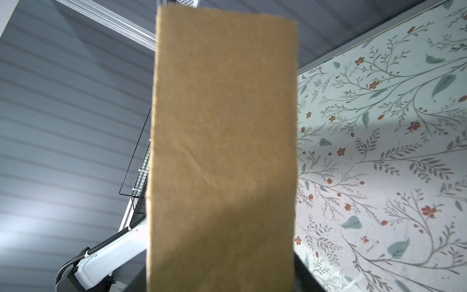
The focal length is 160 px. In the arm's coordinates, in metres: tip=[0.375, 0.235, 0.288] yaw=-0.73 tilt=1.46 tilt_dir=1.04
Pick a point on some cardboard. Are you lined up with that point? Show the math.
Cardboard: at (202, 175)
Going straight down, the gripper lands at: (443, 288)
Gap right in the image ~ 0.047 m (measured in the arm's xy plane; from this camera angle, the point appears left of the landing spot)
Gap up in the image ~ -0.006 m (measured in the arm's xy plane; from this camera angle, the point appears above the landing spot)
Image right, in the arm's axes = (cos(yaw), sin(yaw)) = (cos(-0.73), sin(-0.73)) = (0.745, -0.667)
Image up, in the arm's axes = (-sin(yaw), cos(yaw)) = (0.667, 0.745)
Move = gap right * image right + gap up * image up = 0.047 * (0.745, -0.667) + (-0.006) * (0.667, 0.745) = (0.031, -0.036) m
New position = tip + move = (0.375, 0.235) + (0.031, -0.036) = (0.406, 0.199) m
Distance to move = sqrt(0.031**2 + (-0.036)**2) = 0.048 m
Lined up (within 0.02 m)? 0.048 >= 0.02, so no
